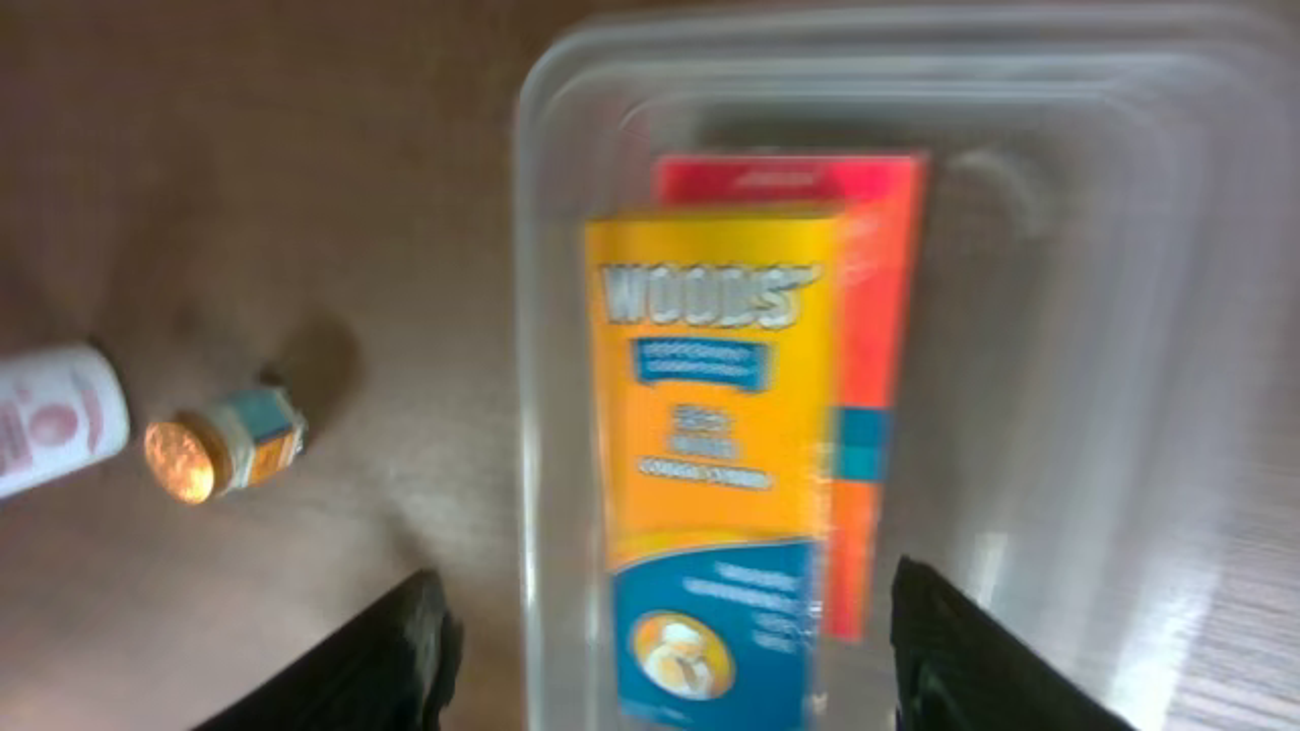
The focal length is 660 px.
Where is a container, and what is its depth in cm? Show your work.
Location: (66, 423)
Edge pixels: (38, 353), (68, 471)
Size in pixels = √((68 − 38)² + (471 − 353)²) = 122 px
True size ≈ 6.3 cm
Distance = focal length × true size ÷ size in pixels = 660 × 6.3 ÷ 122 = 34.1 cm
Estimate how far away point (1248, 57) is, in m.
0.168
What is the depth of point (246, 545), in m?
0.362
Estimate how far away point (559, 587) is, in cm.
29.4
